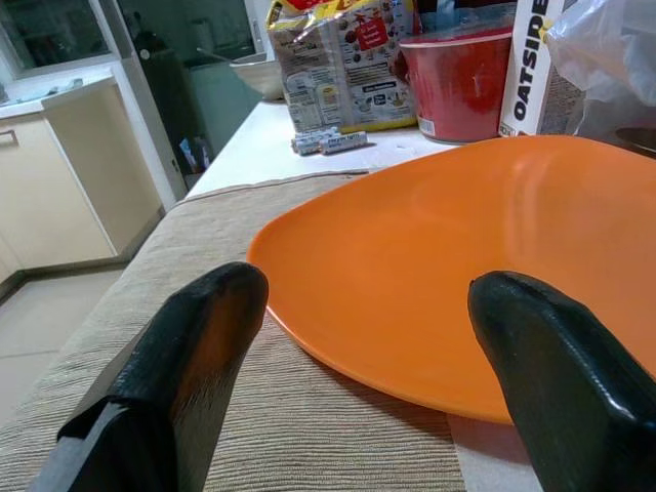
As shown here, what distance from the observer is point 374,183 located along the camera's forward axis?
0.283m

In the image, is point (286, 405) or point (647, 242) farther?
point (647, 242)

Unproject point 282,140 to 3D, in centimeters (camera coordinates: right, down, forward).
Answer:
(-5.5, -11.8, 45.4)

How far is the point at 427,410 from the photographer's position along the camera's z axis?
0.455 feet

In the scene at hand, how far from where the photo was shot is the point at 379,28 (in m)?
0.375

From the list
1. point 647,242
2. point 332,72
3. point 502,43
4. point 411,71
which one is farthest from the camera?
point 332,72

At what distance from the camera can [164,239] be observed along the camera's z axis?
29.2 centimetres

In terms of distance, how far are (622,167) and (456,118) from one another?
0.143 m

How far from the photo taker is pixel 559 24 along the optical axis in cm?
22.3

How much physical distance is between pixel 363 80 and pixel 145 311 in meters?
0.302

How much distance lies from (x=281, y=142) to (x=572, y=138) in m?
0.286

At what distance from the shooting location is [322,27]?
0.385 m

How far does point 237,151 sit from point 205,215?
0.161m

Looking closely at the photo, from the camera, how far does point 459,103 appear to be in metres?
0.336

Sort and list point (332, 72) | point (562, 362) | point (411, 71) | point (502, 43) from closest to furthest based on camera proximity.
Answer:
point (562, 362) < point (502, 43) < point (411, 71) < point (332, 72)

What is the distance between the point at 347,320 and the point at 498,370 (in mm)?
90

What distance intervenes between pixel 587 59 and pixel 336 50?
0.767ft

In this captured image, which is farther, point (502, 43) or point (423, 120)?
point (423, 120)

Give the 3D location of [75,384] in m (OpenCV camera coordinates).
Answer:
(-0.113, 0.061, 0.177)

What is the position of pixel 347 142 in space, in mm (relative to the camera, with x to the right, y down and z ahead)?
(15, -100, 394)

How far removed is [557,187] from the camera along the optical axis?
0.801 feet

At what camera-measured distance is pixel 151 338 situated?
2.62 inches

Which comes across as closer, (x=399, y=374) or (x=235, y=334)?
(x=235, y=334)
